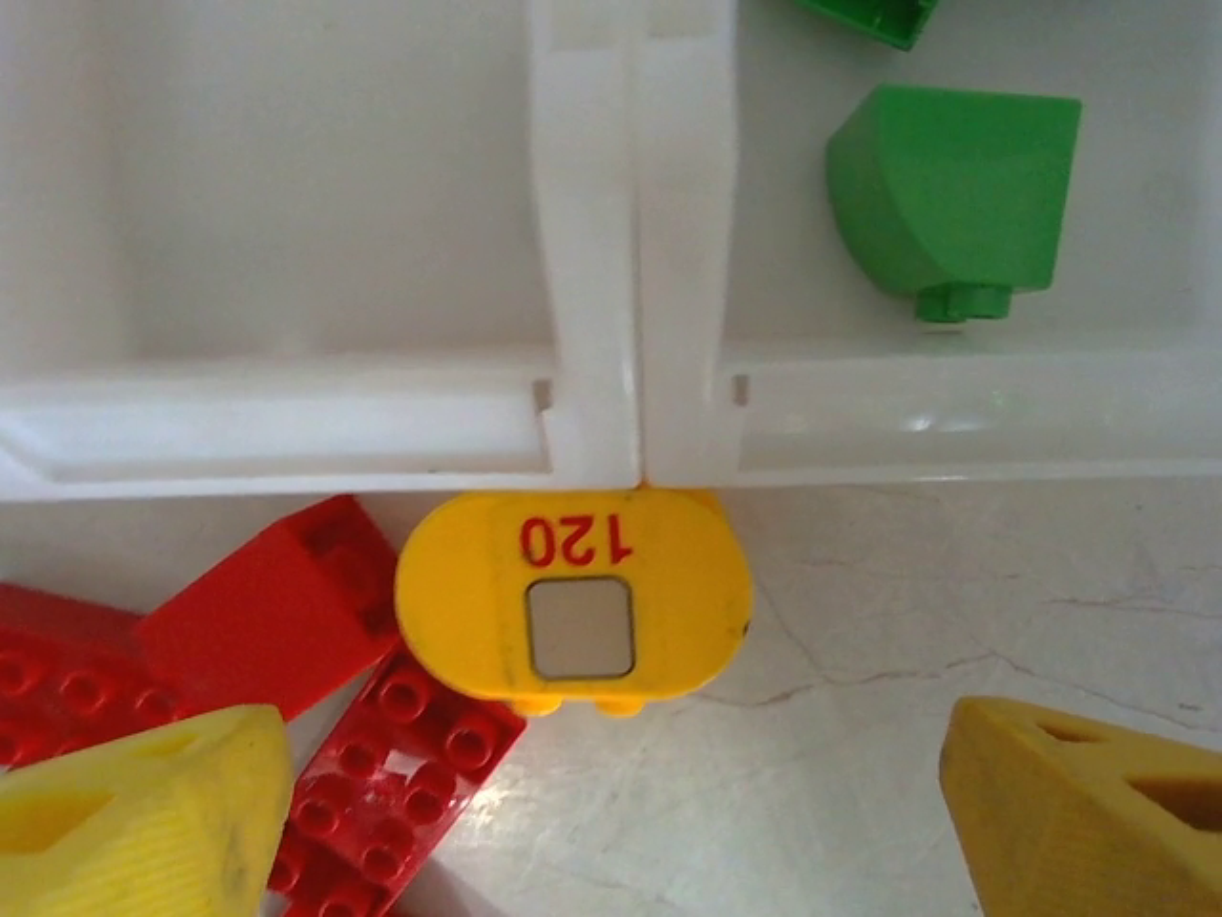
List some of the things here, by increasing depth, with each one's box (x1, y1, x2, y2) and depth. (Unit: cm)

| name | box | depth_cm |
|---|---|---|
| white plastic bin | [643, 0, 1222, 485] | 11.0 |
| green toy block | [827, 86, 1081, 323] | 11.8 |
| yellow toy block | [395, 489, 752, 714] | 13.2 |
| red toy block | [136, 497, 397, 720] | 13.6 |
| red toy block | [269, 644, 525, 917] | 15.1 |
| red toy block | [0, 585, 185, 768] | 15.2 |
| white plastic bin | [0, 0, 640, 499] | 15.7 |

